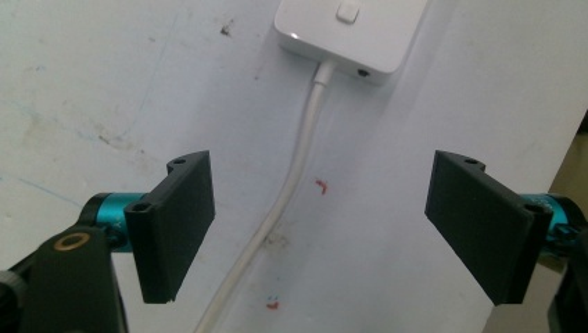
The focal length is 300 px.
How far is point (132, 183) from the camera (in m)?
0.232
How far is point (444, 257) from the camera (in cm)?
21.3
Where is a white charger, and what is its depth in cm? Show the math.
Pixel: (358, 32)
Endpoints: (280, 41), (409, 41)
Span in the image = 409 - 280 = 129 px
True span: about 8.3 cm
Depth = focal length * true span / span in the image = 300 * 8.3 / 129 = 19.3 cm
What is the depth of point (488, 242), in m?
0.080
